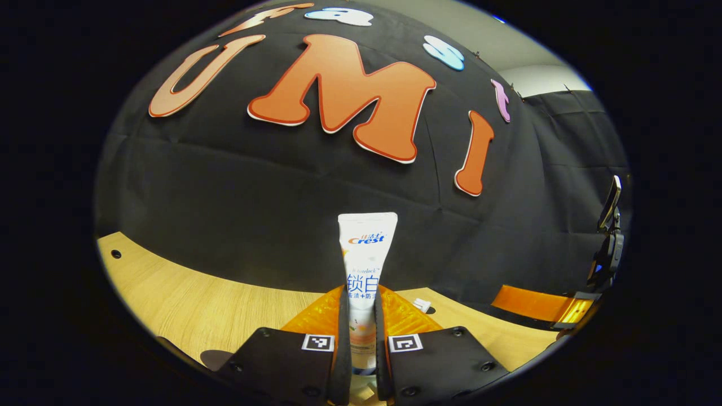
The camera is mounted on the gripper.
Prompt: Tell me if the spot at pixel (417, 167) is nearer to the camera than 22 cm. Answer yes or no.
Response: No

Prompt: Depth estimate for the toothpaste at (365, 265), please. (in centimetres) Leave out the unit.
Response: 11.9

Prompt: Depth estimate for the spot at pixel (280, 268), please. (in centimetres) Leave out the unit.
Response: 35.5

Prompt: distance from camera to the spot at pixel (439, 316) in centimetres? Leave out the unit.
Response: 37.9

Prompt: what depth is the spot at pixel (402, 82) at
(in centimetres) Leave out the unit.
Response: 33.9

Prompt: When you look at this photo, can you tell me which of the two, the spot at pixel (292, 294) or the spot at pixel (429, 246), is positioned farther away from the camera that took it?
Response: spot at pixel (429, 246)

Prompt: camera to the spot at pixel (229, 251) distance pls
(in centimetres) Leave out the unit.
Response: 30.3

